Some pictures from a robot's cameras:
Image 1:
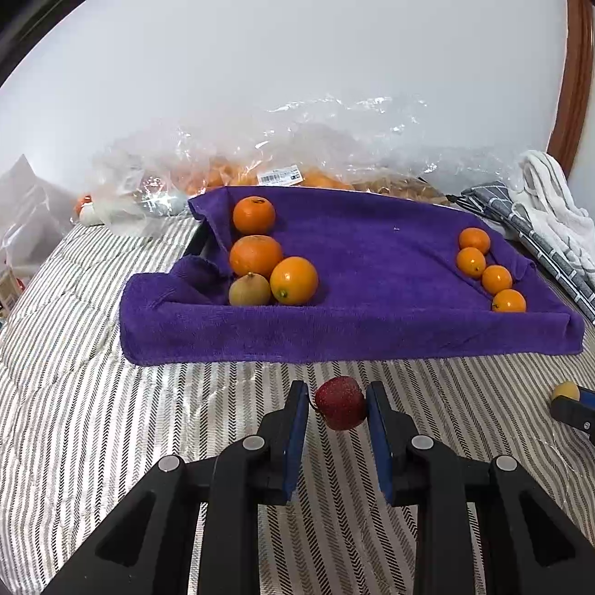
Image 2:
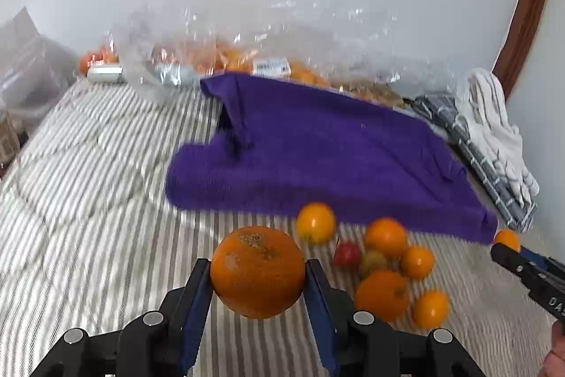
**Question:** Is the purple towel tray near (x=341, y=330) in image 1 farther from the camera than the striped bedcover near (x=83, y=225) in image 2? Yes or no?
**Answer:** No

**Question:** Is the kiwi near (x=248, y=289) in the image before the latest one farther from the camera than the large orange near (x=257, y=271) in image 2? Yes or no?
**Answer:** Yes

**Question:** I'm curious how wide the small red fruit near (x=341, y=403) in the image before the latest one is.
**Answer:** Approximately 20 mm

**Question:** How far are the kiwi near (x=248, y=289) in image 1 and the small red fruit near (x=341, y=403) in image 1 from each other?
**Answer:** Approximately 100 mm

